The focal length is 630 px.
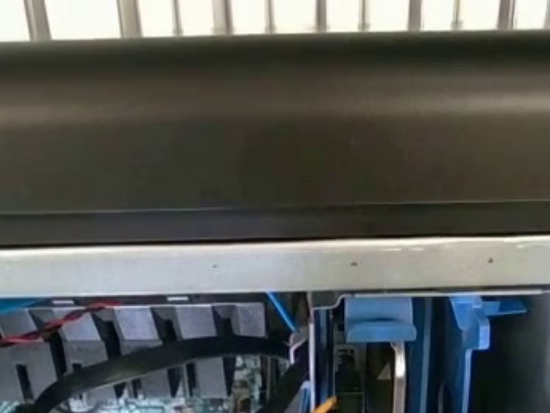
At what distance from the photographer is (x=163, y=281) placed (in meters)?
0.130

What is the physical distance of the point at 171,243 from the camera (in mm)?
128

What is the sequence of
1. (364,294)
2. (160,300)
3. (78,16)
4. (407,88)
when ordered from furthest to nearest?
(78,16) → (160,300) → (364,294) → (407,88)

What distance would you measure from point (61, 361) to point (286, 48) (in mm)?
155

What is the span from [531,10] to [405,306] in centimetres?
18.3

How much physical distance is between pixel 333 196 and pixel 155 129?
36 millimetres

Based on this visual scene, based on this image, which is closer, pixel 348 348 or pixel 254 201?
pixel 254 201

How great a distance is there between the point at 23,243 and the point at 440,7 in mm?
210

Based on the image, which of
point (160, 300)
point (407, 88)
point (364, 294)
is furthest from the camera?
point (160, 300)

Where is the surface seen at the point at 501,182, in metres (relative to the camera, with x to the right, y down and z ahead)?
(0.044, -0.005, 0.121)

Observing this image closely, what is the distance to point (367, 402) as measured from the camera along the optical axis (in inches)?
6.24

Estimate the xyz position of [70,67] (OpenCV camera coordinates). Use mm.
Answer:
(-38, -26, 123)

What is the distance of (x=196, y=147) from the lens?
121mm

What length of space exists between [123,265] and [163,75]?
0.039 meters

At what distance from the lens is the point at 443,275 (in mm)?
128

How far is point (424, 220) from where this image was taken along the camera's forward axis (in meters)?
0.125

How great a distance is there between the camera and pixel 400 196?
0.122 m

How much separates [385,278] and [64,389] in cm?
10.7

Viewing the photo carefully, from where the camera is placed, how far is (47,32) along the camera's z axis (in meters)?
0.280

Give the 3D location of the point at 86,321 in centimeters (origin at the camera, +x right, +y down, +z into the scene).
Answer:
(-6.4, 3.9, 21.2)

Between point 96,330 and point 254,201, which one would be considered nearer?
point 254,201

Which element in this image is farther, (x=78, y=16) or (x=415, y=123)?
(x=78, y=16)

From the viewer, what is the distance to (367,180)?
12.1cm
